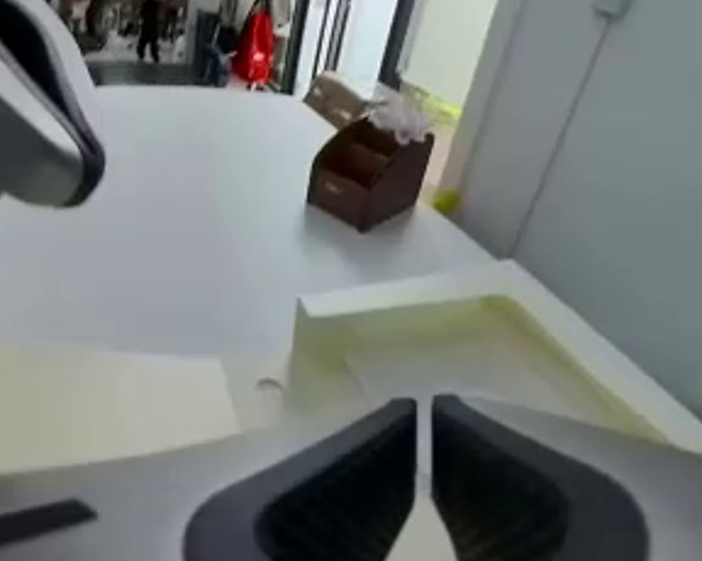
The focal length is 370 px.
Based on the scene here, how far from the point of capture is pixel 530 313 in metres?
0.300

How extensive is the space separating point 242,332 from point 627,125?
35.69 inches

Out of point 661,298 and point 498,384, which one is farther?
point 661,298

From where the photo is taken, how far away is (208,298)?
34.2cm

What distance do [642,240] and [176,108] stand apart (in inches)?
43.51

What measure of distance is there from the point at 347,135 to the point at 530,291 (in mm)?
321

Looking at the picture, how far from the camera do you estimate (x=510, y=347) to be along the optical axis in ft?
1.048

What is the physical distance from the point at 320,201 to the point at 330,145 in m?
0.077

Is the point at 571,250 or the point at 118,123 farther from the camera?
the point at 571,250

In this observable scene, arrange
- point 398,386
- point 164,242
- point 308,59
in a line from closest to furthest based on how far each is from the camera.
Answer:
1. point 398,386
2. point 164,242
3. point 308,59

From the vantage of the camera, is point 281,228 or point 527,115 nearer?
point 281,228

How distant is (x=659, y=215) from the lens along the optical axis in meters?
0.651

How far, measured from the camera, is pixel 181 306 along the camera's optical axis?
0.328m

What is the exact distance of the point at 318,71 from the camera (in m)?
2.578

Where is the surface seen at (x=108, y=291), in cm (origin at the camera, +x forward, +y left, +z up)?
(32.1, 22.2, -1.6)

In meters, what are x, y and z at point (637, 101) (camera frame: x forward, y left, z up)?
(0.624, -0.657, 0.400)

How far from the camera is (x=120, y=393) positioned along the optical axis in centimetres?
24.6

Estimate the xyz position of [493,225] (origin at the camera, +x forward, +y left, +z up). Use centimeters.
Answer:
(109.7, -45.0, 16.7)

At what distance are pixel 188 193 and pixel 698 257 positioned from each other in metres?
0.976

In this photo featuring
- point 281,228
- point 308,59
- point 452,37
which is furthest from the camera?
point 308,59

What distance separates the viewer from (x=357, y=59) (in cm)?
217.7

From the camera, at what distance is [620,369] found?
10.23 inches

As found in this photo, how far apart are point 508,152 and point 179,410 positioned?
1052mm
